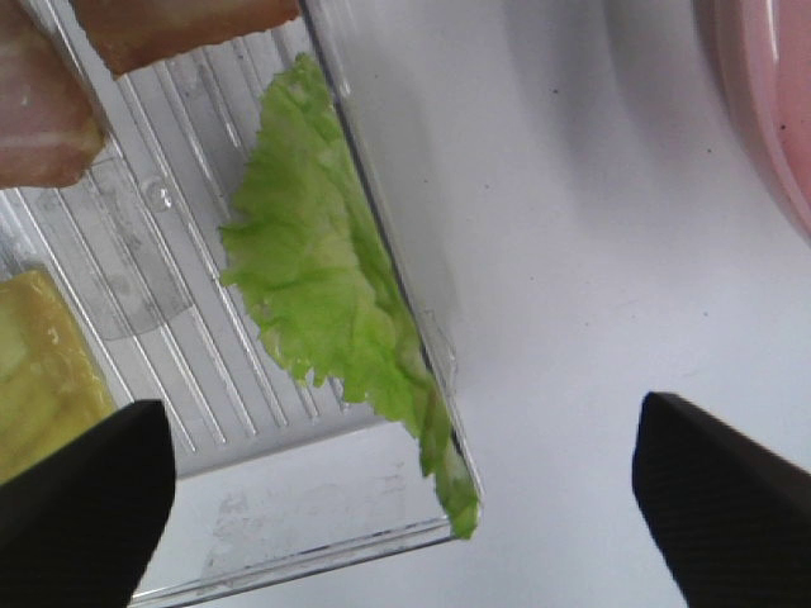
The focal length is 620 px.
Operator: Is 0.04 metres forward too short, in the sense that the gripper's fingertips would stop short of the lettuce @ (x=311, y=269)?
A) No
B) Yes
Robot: B)
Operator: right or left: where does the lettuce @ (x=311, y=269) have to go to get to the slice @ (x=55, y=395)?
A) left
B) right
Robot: A)
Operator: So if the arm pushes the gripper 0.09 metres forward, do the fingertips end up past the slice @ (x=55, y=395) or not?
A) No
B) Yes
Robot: B)
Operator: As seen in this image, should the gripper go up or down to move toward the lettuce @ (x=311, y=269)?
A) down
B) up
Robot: B)
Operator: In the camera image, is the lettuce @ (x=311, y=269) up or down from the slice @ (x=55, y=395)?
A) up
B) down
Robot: A)
